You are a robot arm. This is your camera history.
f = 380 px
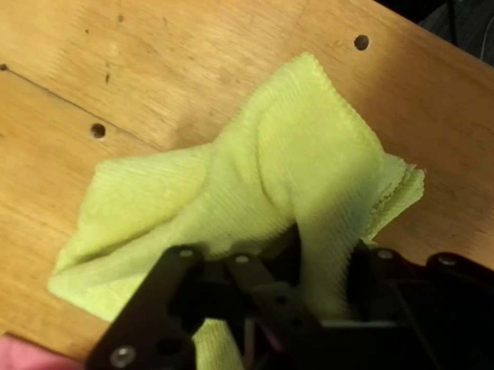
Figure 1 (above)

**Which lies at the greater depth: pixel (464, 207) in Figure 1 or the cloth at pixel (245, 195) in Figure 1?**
pixel (464, 207) in Figure 1

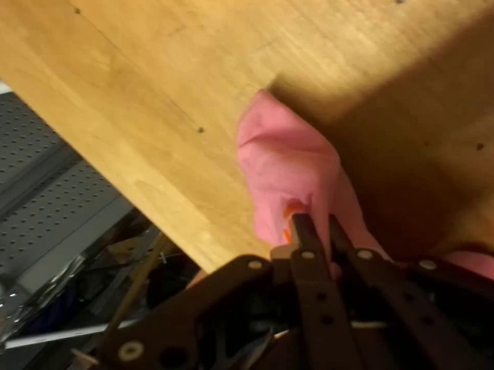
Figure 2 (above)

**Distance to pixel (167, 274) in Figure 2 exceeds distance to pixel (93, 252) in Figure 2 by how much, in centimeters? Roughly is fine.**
61

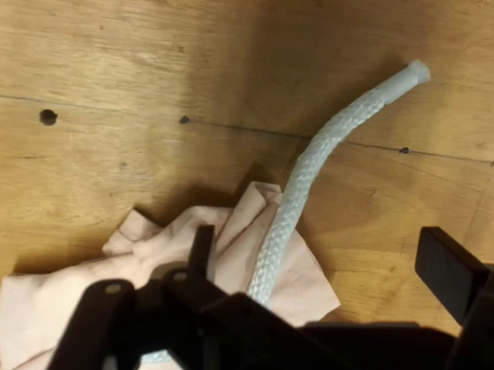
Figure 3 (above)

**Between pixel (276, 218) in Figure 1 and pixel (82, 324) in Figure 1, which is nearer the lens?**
pixel (276, 218) in Figure 1

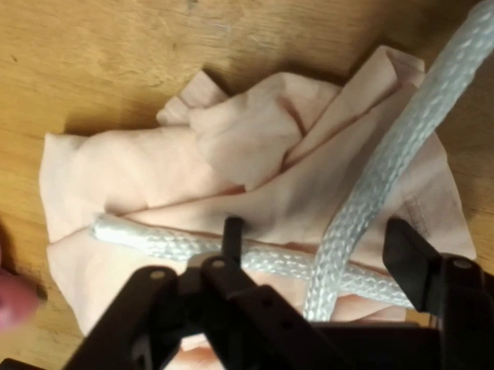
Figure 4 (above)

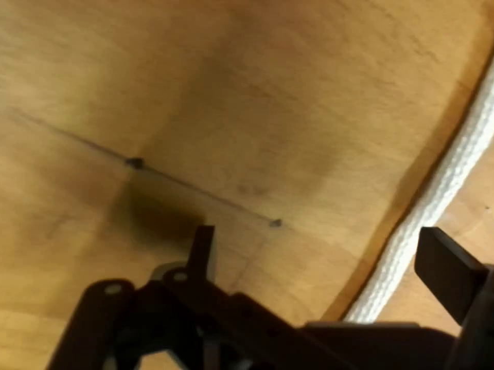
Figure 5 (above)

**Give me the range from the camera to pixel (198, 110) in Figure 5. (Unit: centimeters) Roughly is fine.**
14

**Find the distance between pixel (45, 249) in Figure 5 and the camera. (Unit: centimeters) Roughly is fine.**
14

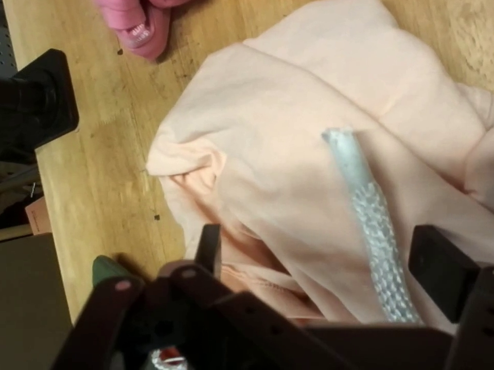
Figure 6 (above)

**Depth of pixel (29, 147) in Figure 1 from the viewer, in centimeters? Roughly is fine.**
24

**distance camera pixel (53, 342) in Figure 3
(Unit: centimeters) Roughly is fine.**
22

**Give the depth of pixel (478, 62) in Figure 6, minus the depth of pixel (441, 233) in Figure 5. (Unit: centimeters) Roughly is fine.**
4

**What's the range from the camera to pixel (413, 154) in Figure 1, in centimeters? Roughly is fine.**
24

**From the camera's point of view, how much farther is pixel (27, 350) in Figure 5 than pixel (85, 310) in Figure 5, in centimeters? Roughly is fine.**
6

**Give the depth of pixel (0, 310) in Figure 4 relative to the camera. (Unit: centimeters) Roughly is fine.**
26

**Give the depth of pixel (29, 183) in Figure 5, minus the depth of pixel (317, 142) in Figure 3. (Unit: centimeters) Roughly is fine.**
-10

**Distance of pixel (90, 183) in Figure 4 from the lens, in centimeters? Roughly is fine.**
18

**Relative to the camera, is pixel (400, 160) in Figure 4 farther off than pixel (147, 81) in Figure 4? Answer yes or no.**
No.

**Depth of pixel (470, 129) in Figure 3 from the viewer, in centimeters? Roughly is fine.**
25

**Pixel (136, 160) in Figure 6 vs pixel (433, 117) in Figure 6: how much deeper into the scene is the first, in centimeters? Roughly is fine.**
15

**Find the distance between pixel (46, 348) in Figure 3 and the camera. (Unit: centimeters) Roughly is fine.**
23

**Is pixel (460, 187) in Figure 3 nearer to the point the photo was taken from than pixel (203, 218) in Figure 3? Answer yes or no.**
No.

